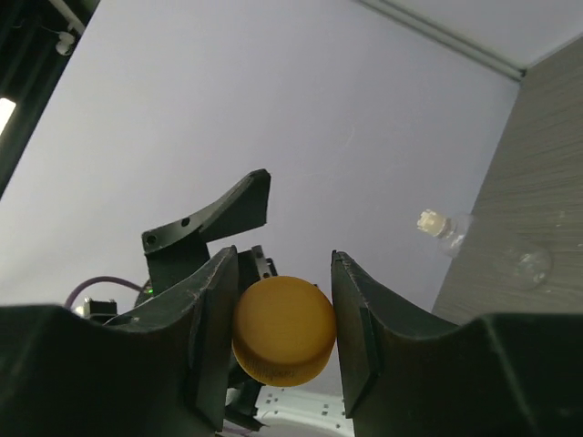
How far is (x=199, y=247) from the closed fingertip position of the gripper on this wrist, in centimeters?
15.2

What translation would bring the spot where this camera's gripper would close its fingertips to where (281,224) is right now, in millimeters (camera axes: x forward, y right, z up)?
(651, -24, 4)

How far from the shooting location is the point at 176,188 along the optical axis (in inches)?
30.98

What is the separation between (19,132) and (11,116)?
119 mm

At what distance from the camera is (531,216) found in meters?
0.59

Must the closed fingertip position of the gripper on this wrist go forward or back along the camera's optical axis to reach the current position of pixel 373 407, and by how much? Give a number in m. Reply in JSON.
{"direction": "back", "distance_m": 0.070}

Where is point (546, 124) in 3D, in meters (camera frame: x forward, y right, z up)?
(0.659, 0.473, 0.175)

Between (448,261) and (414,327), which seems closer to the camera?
(414,327)

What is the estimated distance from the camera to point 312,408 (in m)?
0.53

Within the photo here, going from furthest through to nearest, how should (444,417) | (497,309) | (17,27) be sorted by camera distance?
1. (17,27)
2. (497,309)
3. (444,417)

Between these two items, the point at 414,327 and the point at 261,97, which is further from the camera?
the point at 261,97

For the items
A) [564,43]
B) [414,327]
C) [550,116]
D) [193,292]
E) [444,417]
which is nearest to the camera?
[444,417]

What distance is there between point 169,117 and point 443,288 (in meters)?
0.70

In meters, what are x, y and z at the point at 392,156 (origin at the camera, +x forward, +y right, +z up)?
(0.823, 0.229, 0.143)

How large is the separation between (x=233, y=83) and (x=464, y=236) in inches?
23.12

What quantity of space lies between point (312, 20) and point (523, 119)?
20.13 inches

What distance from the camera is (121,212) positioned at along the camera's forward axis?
77.5 cm

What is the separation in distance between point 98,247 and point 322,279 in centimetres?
49.3

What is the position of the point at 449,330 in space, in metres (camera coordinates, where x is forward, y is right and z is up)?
(0.069, 0.030, -0.022)

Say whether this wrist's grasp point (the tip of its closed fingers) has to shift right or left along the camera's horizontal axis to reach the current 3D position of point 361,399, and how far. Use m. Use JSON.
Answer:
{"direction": "right", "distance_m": 0.020}

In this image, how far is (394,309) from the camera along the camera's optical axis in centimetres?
8.5

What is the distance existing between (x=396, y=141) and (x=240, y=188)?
0.65 m

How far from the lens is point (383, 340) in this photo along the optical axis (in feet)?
0.23

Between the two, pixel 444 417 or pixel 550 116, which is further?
pixel 550 116

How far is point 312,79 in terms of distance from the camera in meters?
0.82

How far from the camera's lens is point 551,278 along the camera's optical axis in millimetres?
495

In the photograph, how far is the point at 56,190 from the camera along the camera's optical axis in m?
0.77
